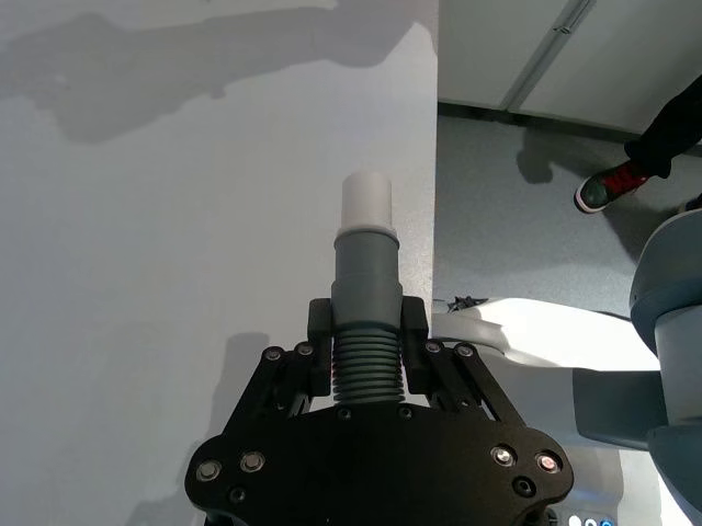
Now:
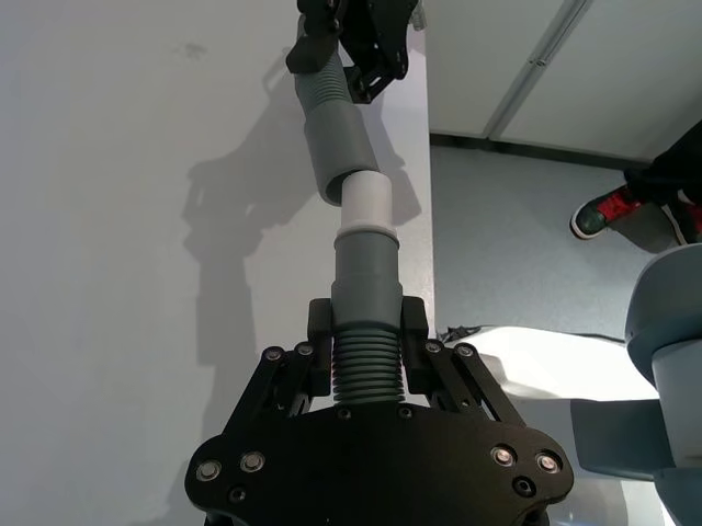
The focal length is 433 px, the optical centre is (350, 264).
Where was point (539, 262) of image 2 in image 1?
[550, 237]
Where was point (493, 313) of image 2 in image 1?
[501, 286]
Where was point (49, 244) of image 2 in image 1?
[60, 181]
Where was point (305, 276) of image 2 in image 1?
[307, 220]
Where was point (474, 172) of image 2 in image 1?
[489, 144]
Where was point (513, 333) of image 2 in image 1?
[520, 304]
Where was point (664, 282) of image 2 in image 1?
[671, 246]
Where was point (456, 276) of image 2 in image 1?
[466, 249]
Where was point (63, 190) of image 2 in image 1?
[73, 129]
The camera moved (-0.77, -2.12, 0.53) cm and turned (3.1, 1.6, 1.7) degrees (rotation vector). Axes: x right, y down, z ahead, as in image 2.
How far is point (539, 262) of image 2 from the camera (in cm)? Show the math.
Match in image 1: (550, 237)
Lens distortion: small
Corrected for the turn = (550, 237) rotated by (-3.1, -1.6, -1.7) degrees = (535, 255)
Parallax in y = 255 − 262 = -7 px, too small to triangulate
Depth ≈ 131.8 cm
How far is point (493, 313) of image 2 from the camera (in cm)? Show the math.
Match in image 1: (501, 286)
Lens distortion: small
Corrected for the turn = (501, 286) rotated by (-3.1, -1.6, -1.7) degrees = (489, 305)
Parallax in y = 305 − 313 = -8 px, too small to triangulate
Depth ≈ 121.6 cm
